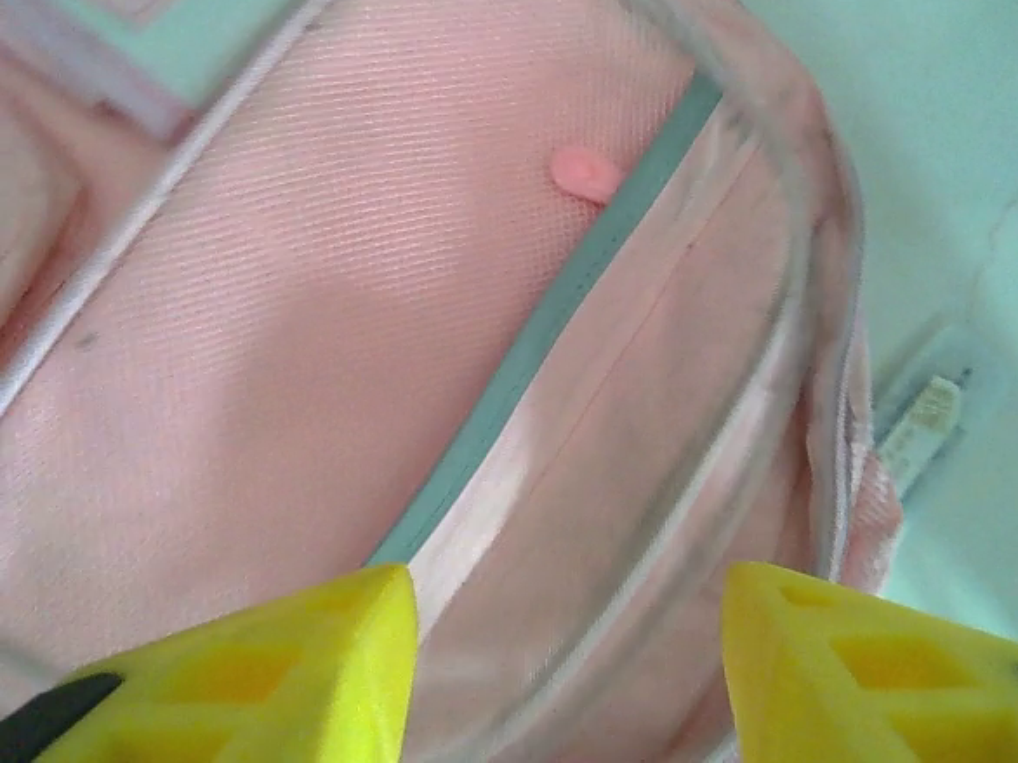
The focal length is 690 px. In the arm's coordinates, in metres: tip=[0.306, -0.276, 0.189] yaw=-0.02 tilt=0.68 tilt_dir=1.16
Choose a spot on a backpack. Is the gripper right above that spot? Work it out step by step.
Backpack: at (348, 364)
Spot straight below the gripper: (469, 527)
Gap right in the picture ≈ -0.032 m
Gap up in the picture ≈ 0.042 m
Picture right, in the arm's axes = (cos(yaw), sin(yaw)) = (cos(-0.02), sin(-0.02)) = (1.000, -0.020)
Picture up, in the arm's axes = (-sin(yaw), cos(yaw)) = (0.020, 1.000)
Move = gap right × picture right + gap up × picture up = -0.032 × (1.000, -0.020) + 0.042 × (0.020, 1.000) = (-0.031, 0.043) m
Target = tip + move = (0.306, -0.276) + (-0.031, 0.043) = (0.275, -0.233) m
Distance to move = √((-0.031)² + 0.043²) = 0.053 m
Lined up (within 0.02 m)? 0.053 ≥ 0.02, so no
